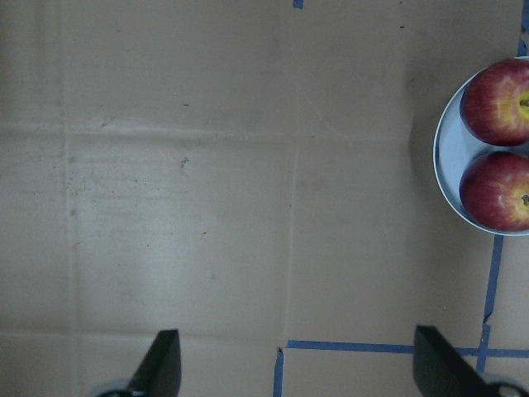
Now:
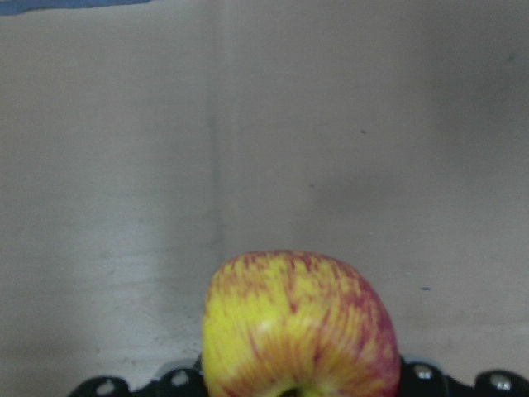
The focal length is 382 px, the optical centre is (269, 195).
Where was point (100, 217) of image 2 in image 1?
out of view
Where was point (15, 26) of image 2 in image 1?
out of view
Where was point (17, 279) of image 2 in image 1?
out of view
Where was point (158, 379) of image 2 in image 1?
on the gripper
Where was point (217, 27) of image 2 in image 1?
out of view
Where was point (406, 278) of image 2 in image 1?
[193, 103]
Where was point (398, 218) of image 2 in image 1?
[190, 62]
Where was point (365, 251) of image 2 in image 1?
[168, 82]
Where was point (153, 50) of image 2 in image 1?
out of view
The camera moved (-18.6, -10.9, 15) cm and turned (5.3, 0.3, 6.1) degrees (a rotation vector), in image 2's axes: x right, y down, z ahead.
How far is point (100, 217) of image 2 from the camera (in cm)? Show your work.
Same point in image 1: out of view, so can't triangulate
Depth ≈ 26.1 cm
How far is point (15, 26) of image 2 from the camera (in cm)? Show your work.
Same point in image 1: out of view, so can't triangulate
Depth ≈ 25.2 cm
